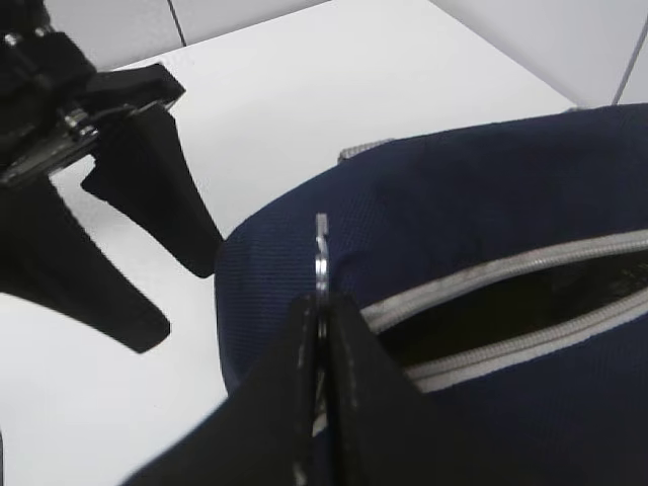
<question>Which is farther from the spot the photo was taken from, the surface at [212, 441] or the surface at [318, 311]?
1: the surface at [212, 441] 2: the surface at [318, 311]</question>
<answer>2: the surface at [318, 311]</answer>
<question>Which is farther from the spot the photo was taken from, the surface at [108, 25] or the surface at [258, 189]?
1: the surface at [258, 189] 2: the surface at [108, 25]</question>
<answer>2: the surface at [108, 25]</answer>
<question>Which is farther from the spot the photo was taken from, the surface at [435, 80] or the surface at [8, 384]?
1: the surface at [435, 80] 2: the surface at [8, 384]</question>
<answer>1: the surface at [435, 80]</answer>
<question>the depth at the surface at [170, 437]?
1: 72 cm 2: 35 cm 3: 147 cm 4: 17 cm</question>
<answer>2: 35 cm</answer>
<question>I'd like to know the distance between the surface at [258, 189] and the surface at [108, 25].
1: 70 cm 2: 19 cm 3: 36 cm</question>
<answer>3: 36 cm</answer>
